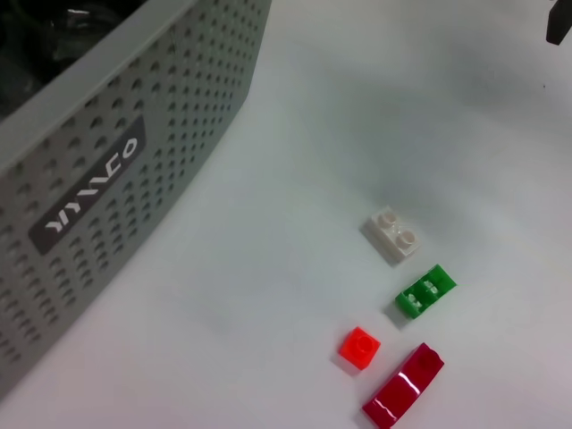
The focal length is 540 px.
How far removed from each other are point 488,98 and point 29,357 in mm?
340

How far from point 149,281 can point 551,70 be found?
1.141 ft

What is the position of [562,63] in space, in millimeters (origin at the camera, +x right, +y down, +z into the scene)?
(223, -123, 435)

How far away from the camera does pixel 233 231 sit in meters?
0.31

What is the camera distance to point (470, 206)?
0.35 meters

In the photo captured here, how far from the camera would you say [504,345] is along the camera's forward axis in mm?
310

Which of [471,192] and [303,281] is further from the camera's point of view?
[471,192]

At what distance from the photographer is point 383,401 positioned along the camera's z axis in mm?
272

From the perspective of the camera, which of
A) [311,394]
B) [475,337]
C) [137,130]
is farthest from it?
[475,337]

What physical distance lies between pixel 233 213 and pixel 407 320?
4.52 inches

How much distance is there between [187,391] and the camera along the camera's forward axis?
0.26 meters

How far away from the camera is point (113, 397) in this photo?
0.835ft

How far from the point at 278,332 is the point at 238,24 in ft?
0.50

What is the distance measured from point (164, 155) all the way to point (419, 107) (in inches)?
8.33

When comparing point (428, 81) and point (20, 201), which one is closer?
point (20, 201)

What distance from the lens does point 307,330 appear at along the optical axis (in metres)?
0.29

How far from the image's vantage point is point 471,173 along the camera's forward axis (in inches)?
14.31

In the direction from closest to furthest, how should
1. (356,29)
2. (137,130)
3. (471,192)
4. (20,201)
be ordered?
(20,201) → (137,130) → (471,192) → (356,29)

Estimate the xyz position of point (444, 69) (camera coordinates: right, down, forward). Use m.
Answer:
(0.121, -0.110, 0.405)

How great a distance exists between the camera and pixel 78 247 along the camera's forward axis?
0.687 ft

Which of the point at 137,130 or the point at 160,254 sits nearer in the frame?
the point at 137,130

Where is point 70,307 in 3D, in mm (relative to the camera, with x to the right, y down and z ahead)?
(-90, 38, 236)

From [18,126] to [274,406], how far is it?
187 mm
